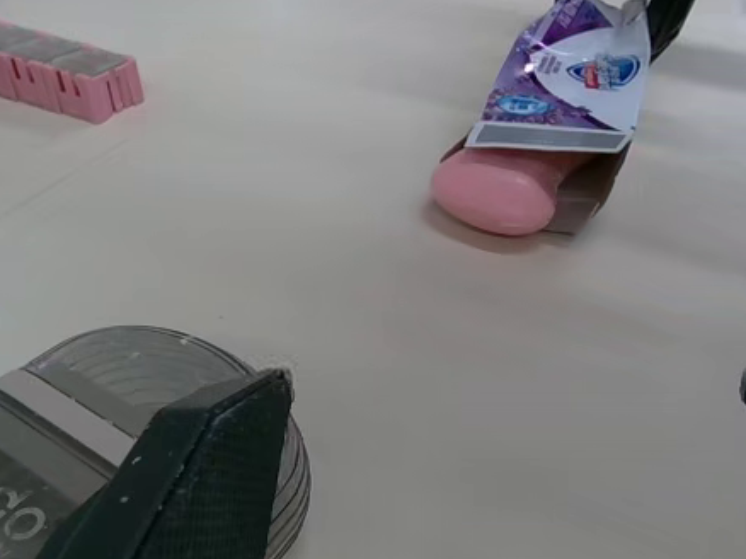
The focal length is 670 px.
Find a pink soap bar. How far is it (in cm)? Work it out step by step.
Position in the image: (501, 193)
Edges: (431, 188), (558, 196)
Apparent span = √((558 − 431)² + (196 − 188)²) = 127 px
Physical span ≈ 4.7 cm
Depth = focal length × physical span ÷ apparent span = 670 × 4.7 ÷ 127 = 24.8 cm
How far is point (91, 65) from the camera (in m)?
0.29
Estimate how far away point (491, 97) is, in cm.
26.5
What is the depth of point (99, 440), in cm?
12.7
